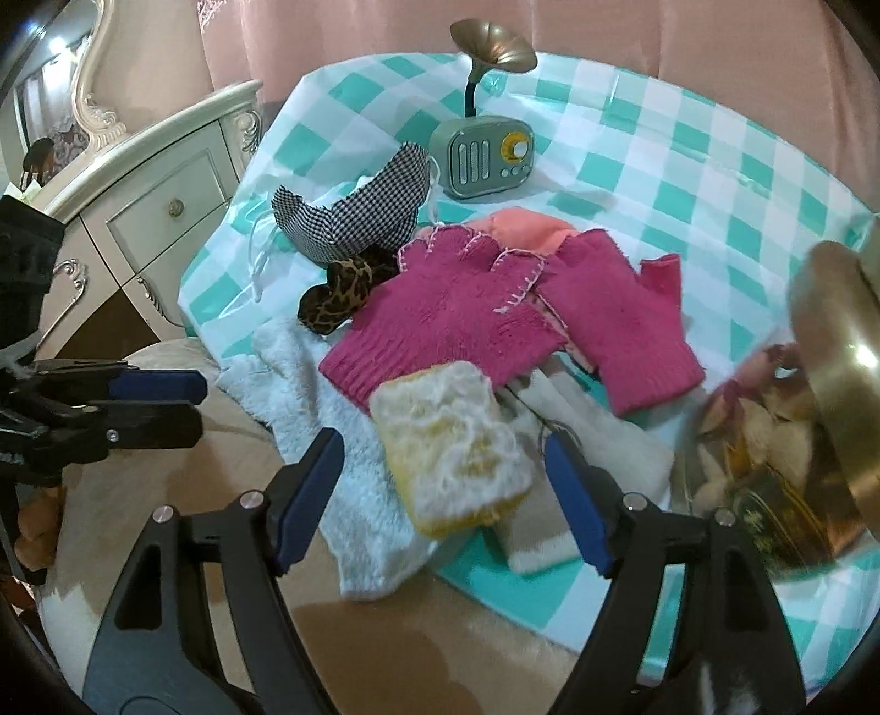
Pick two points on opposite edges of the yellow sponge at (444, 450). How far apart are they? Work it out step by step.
Physical size ≈ 4.5 cm
Edges: (391, 473), (507, 424)
Size in pixels = √((507 − 391)² + (473 − 424)²) = 126 px
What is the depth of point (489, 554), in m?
0.14
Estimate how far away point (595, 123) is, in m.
0.38
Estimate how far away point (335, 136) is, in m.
0.35
